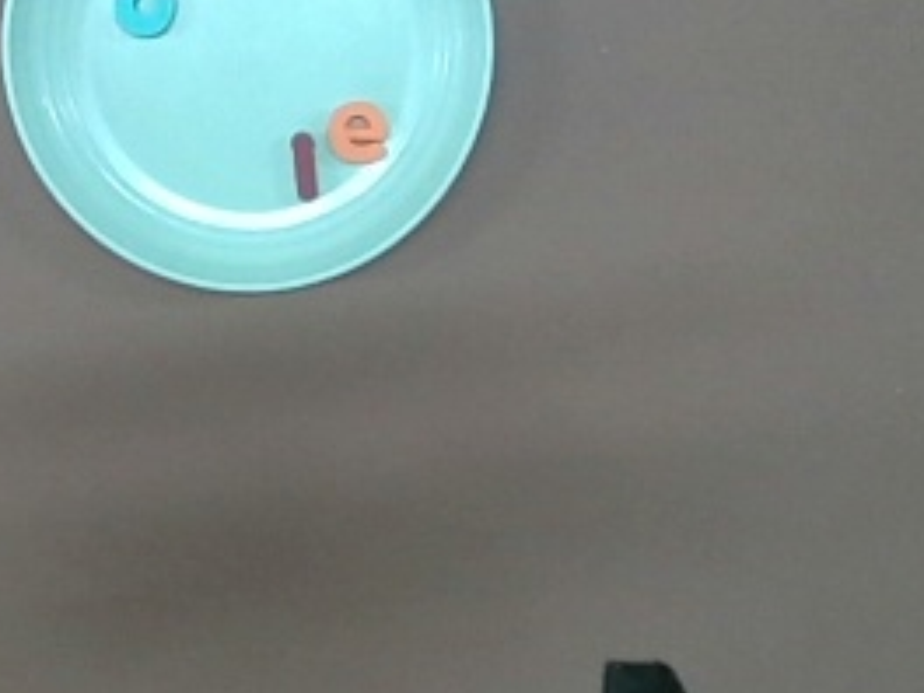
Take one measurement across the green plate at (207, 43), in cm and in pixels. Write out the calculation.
Physical size ≈ 19.7 cm
Edge pixels: (5, 43), (491, 43)
Apparent size = 491 - 5 = 486 px
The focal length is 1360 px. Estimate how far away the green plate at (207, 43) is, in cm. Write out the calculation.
Depth = focal length × physical size / apparent size = 1360 × 19.7 / 486 = 55.1 cm
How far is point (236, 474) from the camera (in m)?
0.59
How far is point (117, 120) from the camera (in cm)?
56.6
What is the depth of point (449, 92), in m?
0.56
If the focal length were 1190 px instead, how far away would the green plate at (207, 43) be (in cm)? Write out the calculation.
Depth = focal length × physical size / apparent size = 1190 × 19.7 / 486 = 48.2 cm
